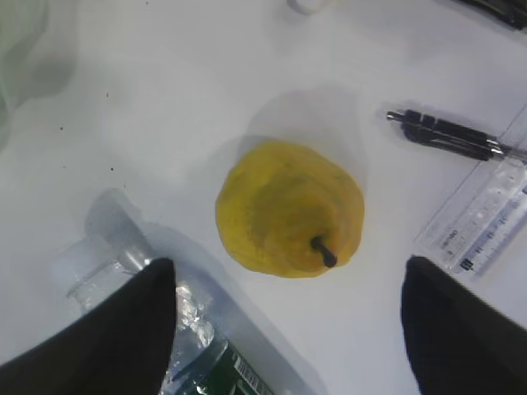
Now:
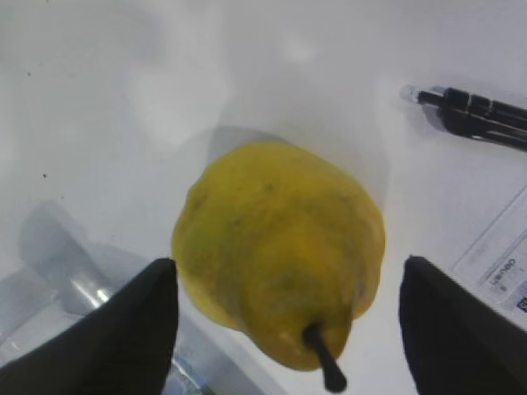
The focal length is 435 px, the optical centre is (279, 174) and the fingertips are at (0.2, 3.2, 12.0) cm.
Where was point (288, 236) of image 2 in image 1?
[301, 189]
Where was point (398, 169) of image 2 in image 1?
[374, 165]
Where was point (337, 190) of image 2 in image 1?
[332, 172]
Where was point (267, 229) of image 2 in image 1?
[287, 186]
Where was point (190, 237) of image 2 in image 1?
[233, 199]
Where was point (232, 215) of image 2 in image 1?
[263, 181]
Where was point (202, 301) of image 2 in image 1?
[239, 242]
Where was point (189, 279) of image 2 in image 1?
[231, 227]
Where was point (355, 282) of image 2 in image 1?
[343, 225]
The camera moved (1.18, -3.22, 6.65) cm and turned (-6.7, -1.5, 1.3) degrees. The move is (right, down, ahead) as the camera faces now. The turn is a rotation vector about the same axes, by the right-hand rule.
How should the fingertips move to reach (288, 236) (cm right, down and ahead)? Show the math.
In image 1: (301, 189)
Lens distortion: small
Without the rotation = (301, 189) rotated by (6.7, 1.5, -1.3) degrees = (312, 137)
Parallax in y = 137 - 236 = -99 px
Pixels from centre = 137 - 174 = -37 px
Depth = (focal length * move down - pixels from centre * move ahead) / parallax = (435 * (-3.22) - (-37) * 6.65) / (-99) = (-1400.7 - (-246.05)) / (-99) = -1154.65 / (-99) = 11.7 cm
Right of the camera = (x - centre x) * depth / focal length = (288 - 279) * 11.7 / 435 = 0.2 cm
Down from the camera = (y - centre y) * depth / focal length = (236 - 174) * 11.7 / 435 = 1.7 cm
From the fingertips = (right, down, depth) - fingertips = (0.2, 1.7, 11.7) - (0.2, 3.2, 12.0) = (0.0, -1.5, -0.3) cm
If I closed now, would that point be between the fingertips? maybe
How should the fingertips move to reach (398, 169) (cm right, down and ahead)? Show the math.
In image 1: (374, 165)
Lens distortion: small
Without the rotation = (374, 165) rotated by (6.7, 1.5, -1.3) degrees = (386, 111)
Parallax in y = 111 - 169 = -58 px
Pixels from centre = 111 - 174 = -63 px
Depth = (focal length * move down - pixels from centre * move ahead) / parallax = (435 * (-3.22) - (-63) * 6.65) / (-58) = (-1400.7 - (-418.95)) / (-58) = -981.75 / (-58) = 16.9 cm
Right of the camera = (x - centre x) * depth / focal length = (398 - 279) * 16.9 / 435 = 4.6 cm
Down from the camera = (y - centre y) * depth / focal length = (169 - 174) * 16.9 / 435 = -0.2 cm
From the fingertips = (right, down, depth) - fingertips = (4.6, -0.2, 16.9) - (0.2, 3.2, 12.0) = (4.4, -3.4, 4.9) cm
If I closed now, would that point be between the fingertips? no
